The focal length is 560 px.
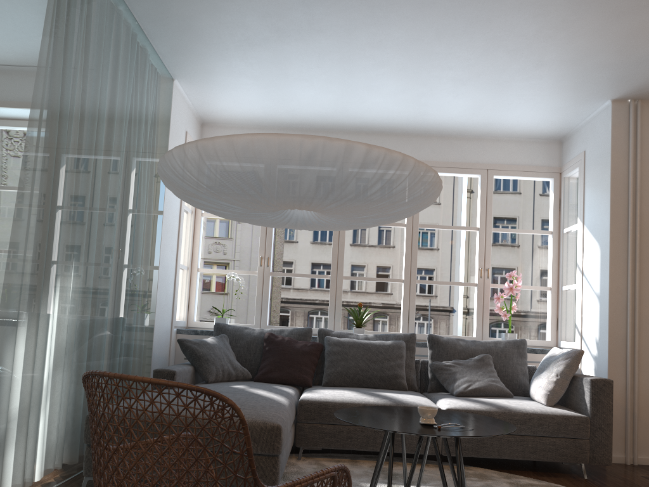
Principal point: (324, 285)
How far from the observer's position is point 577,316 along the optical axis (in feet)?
15.8

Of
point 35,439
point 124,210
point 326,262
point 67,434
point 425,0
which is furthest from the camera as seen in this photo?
point 326,262

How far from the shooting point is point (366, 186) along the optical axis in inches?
96.6

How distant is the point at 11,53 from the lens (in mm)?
2282

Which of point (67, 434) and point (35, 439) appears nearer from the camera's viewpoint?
point (35, 439)

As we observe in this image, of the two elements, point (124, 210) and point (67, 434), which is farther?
point (124, 210)

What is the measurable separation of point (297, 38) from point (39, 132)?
74.4 inches

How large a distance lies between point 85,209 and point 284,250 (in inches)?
2366

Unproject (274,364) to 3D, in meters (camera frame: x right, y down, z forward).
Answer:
(-0.39, 0.61, 4.35)

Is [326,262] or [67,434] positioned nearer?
[67,434]

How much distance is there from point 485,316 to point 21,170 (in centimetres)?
405

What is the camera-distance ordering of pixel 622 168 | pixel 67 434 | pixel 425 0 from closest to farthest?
pixel 67 434 < pixel 425 0 < pixel 622 168

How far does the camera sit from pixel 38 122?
8.24ft

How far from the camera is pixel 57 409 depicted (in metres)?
2.84

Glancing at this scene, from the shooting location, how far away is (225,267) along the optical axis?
6305cm

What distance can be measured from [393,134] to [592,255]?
2103 millimetres

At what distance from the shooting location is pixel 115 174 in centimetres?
340

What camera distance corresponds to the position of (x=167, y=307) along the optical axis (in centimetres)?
462

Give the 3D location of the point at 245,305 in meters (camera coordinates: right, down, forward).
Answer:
(-8.76, 2.18, 62.19)

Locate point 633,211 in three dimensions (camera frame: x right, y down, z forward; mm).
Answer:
(2387, -573, 4330)

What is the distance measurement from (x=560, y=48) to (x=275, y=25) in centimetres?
187

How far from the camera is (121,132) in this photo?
3.46 metres

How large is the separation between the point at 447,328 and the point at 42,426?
55876mm
